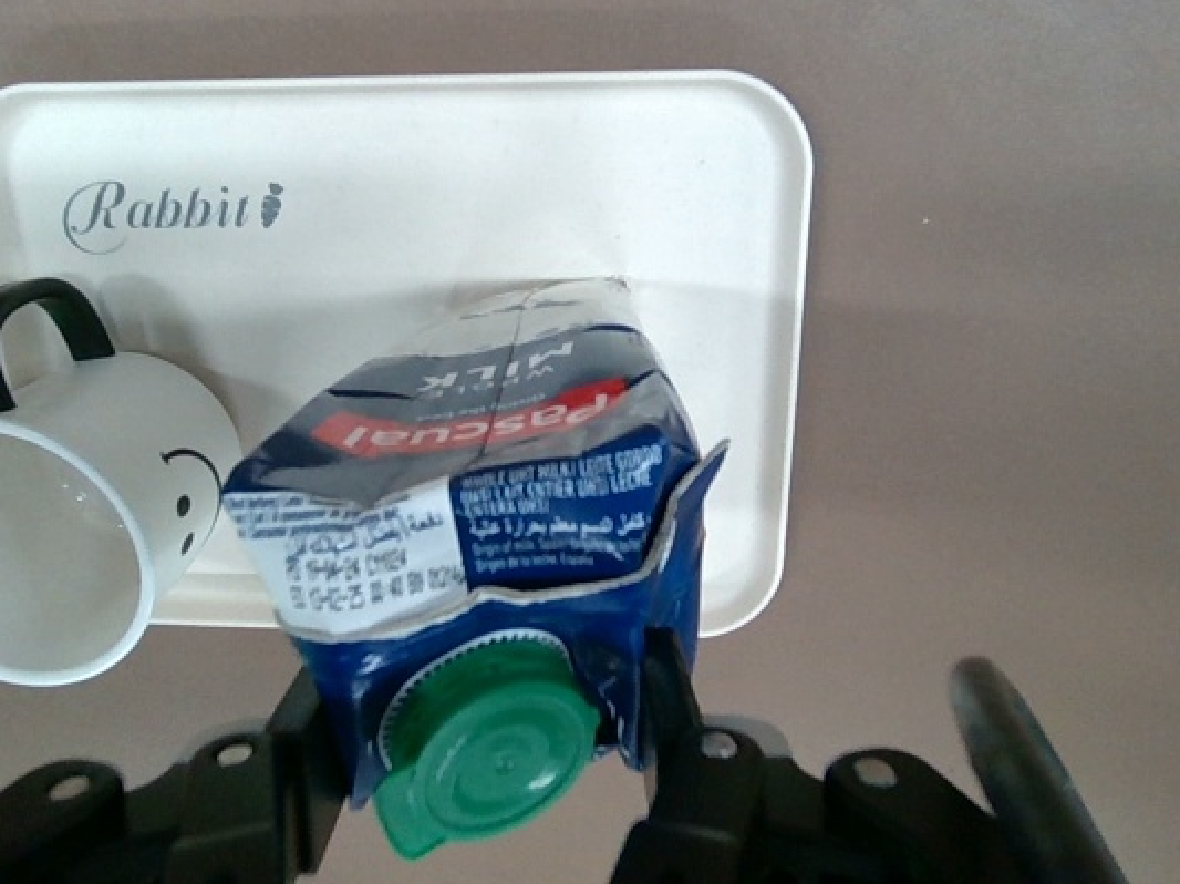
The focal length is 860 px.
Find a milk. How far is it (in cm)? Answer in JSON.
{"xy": [472, 530], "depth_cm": 12.3}
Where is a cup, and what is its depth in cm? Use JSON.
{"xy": [40, 530], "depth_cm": 31.5}
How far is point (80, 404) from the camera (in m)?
0.281
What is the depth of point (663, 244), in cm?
31.0
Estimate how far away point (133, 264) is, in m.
0.324
